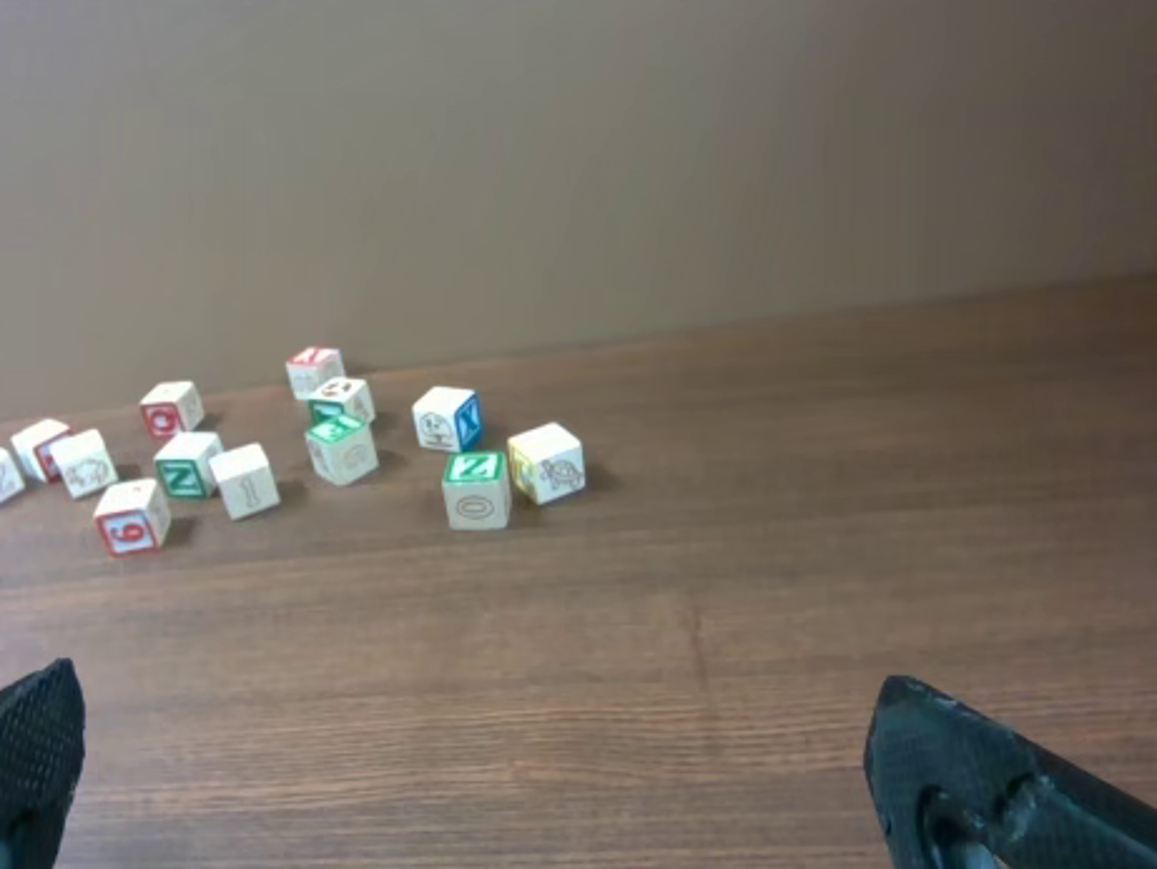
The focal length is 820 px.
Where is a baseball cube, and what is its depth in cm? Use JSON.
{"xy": [129, 516], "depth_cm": 45.3}
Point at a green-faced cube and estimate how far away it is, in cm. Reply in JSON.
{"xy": [475, 485], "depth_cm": 42.3}
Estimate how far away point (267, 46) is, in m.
0.531
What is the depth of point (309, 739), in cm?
32.5
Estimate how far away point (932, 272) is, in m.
0.598
